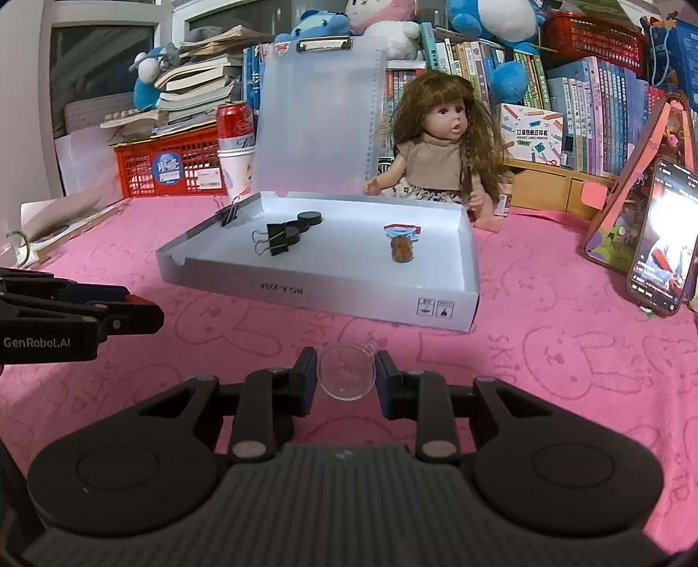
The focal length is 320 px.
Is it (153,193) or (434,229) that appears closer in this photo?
(434,229)

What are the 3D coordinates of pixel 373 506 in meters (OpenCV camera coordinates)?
(0.004, 0.036, 0.042)

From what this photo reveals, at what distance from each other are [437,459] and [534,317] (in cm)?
23.9

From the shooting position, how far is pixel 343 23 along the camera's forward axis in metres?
0.469

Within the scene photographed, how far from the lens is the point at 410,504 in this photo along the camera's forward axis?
0.042m

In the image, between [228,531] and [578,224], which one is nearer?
[228,531]

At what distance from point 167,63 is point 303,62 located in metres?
0.389

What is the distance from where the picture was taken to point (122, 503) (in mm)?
34

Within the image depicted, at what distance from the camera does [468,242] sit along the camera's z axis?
1.037 feet

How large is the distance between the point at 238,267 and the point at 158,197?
53.8cm

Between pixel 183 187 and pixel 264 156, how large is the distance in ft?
0.785

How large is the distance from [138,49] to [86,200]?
50.7cm

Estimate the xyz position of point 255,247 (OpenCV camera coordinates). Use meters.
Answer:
(-0.104, -0.035, 0.364)

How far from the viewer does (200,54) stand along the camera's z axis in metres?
0.496

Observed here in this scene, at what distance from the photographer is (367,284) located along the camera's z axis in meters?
0.233

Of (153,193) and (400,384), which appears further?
(153,193)

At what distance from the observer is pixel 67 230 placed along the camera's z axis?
0.448 m

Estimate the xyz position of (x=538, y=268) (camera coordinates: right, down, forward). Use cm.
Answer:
(21.8, -1.0, 32.1)

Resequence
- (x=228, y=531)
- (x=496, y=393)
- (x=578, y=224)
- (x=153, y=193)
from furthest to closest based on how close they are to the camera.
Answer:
1. (x=153, y=193)
2. (x=578, y=224)
3. (x=496, y=393)
4. (x=228, y=531)

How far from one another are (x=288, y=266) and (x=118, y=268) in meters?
0.225

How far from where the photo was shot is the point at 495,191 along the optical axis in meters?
0.432

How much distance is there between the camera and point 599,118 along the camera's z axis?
39.4 cm

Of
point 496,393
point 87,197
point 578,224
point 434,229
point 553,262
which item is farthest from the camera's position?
point 87,197
